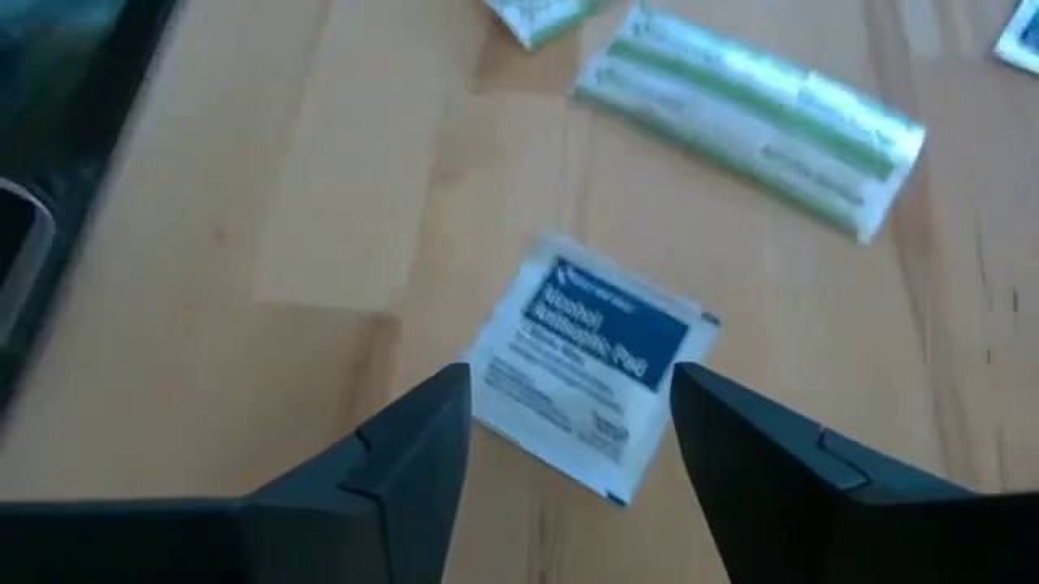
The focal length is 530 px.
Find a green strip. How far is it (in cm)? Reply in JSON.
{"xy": [758, 107], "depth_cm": 14.2}
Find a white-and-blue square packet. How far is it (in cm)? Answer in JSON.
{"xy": [583, 365], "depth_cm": 12.2}
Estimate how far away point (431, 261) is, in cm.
13.3
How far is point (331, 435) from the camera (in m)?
0.121
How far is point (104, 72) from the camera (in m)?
0.159
